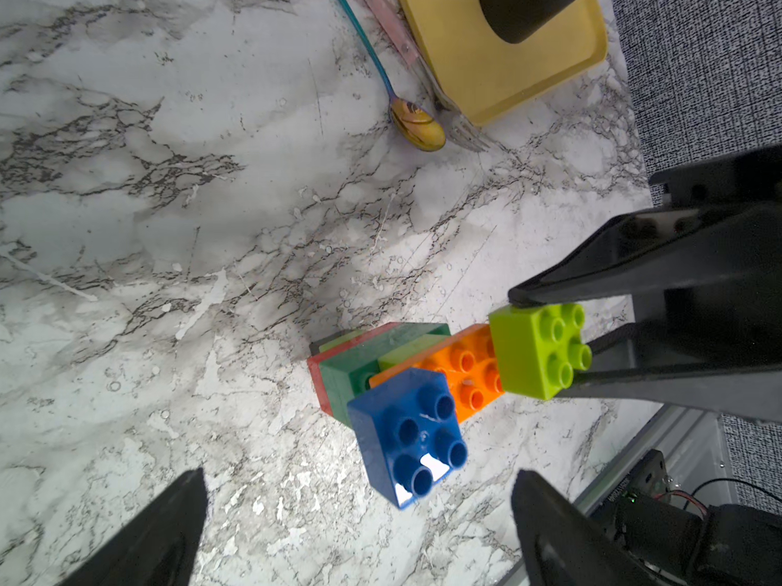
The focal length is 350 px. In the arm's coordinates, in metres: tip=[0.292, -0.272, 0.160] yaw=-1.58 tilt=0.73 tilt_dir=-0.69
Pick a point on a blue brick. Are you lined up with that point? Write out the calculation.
Blue brick: pixel (403, 419)
Where the gripper would land, going straight down: (242, 392)
Error right in the image ≈ 0.021 m
Error up in the image ≈ 0.013 m (measured parallel to the ground, though from here the point appears below the landing spot)
Image right, in the arm's axes = (cos(yaw), sin(yaw)) = (cos(-1.58), sin(-1.58)) = (-0.009, -1.000)
Image up, in the arm's axes = (-sin(yaw), cos(yaw)) = (1.000, -0.009)
Move = error right × image right + error up × image up = 0.021 × (-0.009, -1.000) + 0.013 × (1.000, -0.009) = (0.013, -0.021) m
New position = tip + move = (0.292, -0.272) + (0.013, -0.021) = (0.305, -0.293) m
Length of the move = √(0.013² + (-0.021)²) = 0.025 m
Lined up (within 0.02 m)? 0.025 ≥ 0.02, so no
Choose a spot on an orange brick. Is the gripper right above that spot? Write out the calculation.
Orange brick: pixel (462, 356)
Where the gripper would land, going straight down: (242, 392)
Error right in the image ≈ 0.062 m
Error up in the image ≈ 0.029 m
Image right, in the arm's axes = (cos(yaw), sin(yaw)) = (cos(-1.58), sin(-1.58)) = (-0.009, -1.000)
Image up, in the arm's axes = (-sin(yaw), cos(yaw)) = (1.000, -0.009)
Move = error right × image right + error up × image up = 0.062 × (-0.009, -1.000) + 0.029 × (1.000, -0.009) = (0.028, -0.062) m
New position = tip + move = (0.292, -0.272) + (0.028, -0.062) = (0.320, -0.334) m
Length of the move = √(0.028² + (-0.062)²) = 0.068 m
Lined up (within 0.02 m)? 0.068 ≥ 0.02, so no
